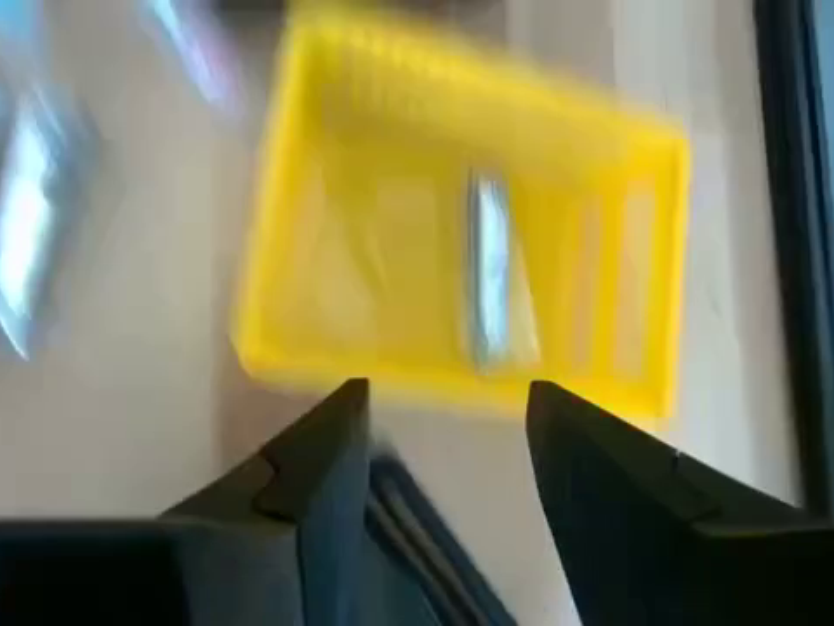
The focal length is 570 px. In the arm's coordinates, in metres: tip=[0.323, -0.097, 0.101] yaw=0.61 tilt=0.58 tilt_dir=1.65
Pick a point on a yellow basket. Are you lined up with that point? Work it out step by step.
Yellow basket: at (402, 112)
Going straight down, the gripper lands at: (335, 396)
Gap right in the picture ≈ 0.017 m
Gap up in the picture ≈ 0.104 m
Picture right, in the arm's axes = (cos(yaw), sin(yaw)) = (cos(0.61), sin(0.61)) = (0.820, 0.573)
Picture up, in the arm's axes = (-sin(yaw), cos(yaw)) = (-0.573, 0.820)
Move = gap right · picture right + gap up · picture up = 0.017 · (0.820, 0.573) + 0.104 · (-0.573, 0.820) = (-0.046, 0.095) m
Target = tip + move = (0.323, -0.097) + (-0.046, 0.095) = (0.277, -0.002) m
Distance to move = √((-0.046)² + 0.095²) = 0.106 m
Lined up (within 0.02 m)? 0.106 ≥ 0.02, so no
